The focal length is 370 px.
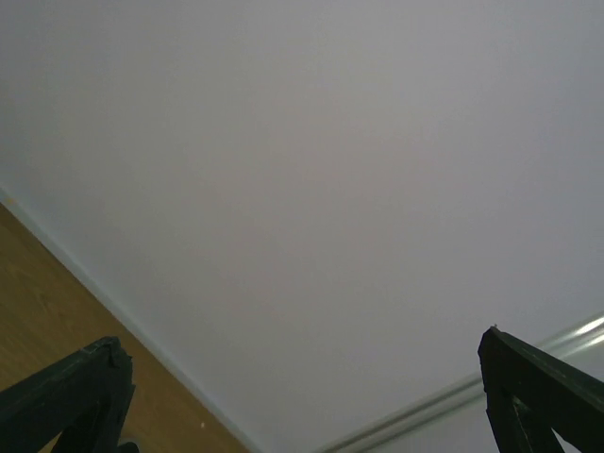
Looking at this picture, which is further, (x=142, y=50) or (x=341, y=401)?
(x=341, y=401)

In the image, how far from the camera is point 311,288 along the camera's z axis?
543 mm

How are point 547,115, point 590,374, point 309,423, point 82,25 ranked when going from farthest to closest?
point 309,423 → point 590,374 → point 547,115 → point 82,25

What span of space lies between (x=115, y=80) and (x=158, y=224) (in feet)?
0.610

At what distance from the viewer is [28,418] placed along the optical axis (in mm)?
61

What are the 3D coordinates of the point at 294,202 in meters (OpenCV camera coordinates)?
(-0.011, -0.034, 0.494)

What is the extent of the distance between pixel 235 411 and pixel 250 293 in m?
0.233

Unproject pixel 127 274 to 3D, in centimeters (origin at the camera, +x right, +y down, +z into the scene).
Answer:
(-25.6, 6.7, 53.5)

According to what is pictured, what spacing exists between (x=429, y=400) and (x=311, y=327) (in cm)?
24.7

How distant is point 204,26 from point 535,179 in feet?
1.494

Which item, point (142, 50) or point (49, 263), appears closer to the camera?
point (142, 50)

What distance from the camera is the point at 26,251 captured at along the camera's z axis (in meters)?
0.446

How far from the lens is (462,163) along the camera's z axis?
0.475 metres

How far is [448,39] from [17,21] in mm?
492

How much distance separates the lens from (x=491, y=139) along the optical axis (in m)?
0.463

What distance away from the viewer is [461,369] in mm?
603

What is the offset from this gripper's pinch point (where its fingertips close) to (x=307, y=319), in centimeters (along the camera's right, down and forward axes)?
(0.5, 10.7, 46.9)

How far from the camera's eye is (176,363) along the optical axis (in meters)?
0.576

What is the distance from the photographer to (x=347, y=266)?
20.89 inches

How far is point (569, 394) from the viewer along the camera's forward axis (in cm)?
6.3

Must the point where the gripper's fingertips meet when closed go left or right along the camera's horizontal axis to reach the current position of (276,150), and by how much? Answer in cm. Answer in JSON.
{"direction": "left", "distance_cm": 3.4}

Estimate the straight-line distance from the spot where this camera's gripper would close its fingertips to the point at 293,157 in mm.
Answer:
395

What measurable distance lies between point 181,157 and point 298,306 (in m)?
0.269

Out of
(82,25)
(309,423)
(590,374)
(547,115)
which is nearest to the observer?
(82,25)

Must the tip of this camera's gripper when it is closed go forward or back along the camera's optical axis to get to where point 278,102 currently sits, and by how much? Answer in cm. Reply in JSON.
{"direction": "forward", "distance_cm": 35.1}

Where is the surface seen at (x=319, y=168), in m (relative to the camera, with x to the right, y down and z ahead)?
(0.020, -0.077, 0.476)
